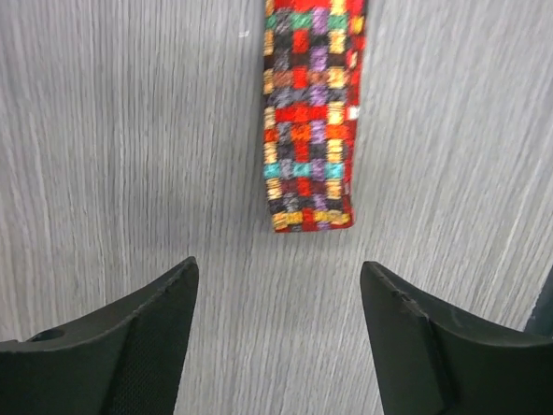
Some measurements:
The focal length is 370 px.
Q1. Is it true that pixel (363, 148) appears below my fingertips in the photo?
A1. No.

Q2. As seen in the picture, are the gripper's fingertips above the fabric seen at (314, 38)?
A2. No.

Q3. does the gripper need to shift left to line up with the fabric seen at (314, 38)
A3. No.

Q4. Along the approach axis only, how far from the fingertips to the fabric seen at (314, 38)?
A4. 60 millimeters.

